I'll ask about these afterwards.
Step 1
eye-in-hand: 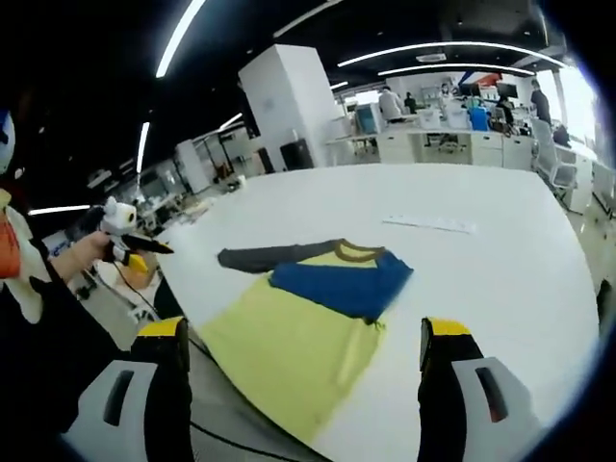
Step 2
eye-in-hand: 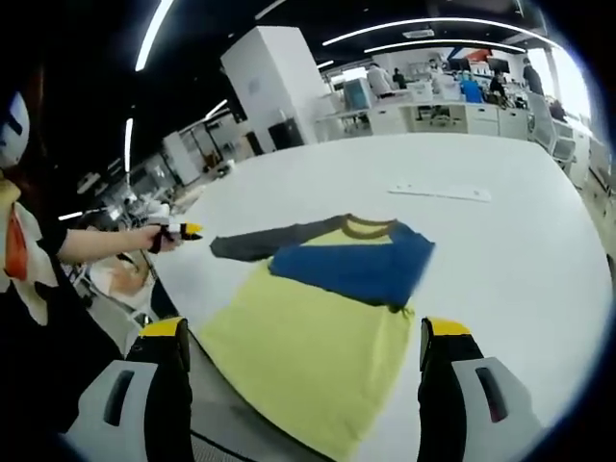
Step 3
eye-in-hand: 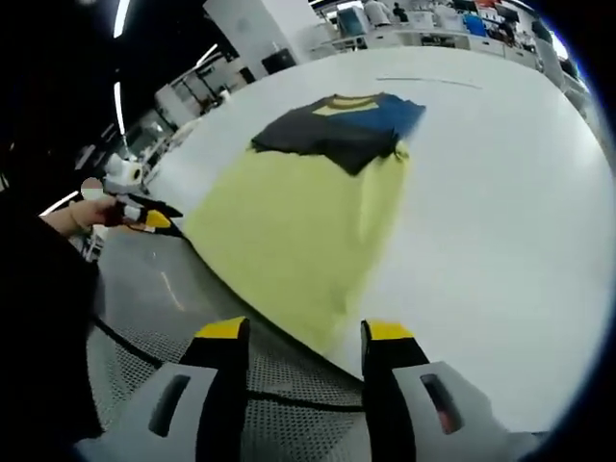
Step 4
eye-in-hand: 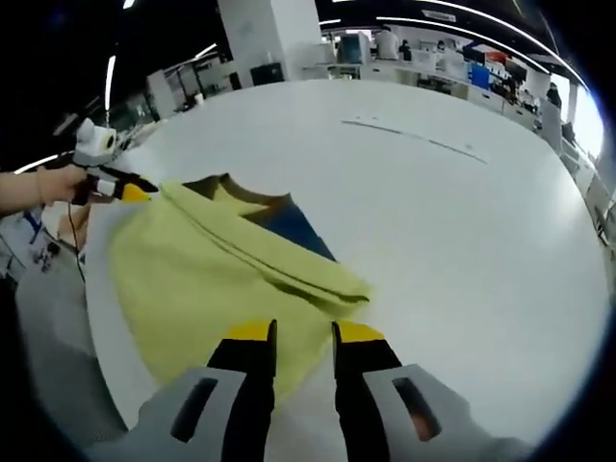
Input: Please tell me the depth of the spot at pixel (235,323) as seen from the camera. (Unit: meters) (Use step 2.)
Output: 0.363 m
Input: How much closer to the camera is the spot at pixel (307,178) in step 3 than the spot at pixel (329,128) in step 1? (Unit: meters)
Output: 2.751 m
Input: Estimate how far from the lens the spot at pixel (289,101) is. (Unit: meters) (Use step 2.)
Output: 2.463 m
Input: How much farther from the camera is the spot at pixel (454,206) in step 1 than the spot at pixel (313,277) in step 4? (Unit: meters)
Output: 0.382 m
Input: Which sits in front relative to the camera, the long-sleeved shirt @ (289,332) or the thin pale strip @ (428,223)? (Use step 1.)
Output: the long-sleeved shirt
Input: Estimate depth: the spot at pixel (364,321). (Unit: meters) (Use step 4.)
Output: 0.128 m
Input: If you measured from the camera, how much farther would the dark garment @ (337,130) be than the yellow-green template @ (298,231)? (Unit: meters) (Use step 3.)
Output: 0.078 m
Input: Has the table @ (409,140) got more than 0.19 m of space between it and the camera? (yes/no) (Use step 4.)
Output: yes
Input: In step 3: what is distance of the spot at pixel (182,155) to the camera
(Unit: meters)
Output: 0.834 m
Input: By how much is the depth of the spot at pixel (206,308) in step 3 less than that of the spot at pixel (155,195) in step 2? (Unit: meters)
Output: 4.407 m
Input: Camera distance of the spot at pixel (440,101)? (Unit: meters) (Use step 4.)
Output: 0.456 m
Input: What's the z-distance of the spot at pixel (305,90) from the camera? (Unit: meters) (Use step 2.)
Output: 2.578 m
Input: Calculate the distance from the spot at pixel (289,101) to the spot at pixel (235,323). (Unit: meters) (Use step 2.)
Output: 2.922 m
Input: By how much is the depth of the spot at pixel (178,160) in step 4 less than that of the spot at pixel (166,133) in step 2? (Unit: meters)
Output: 4.005 m
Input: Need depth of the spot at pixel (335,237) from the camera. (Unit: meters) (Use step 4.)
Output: 0.181 m
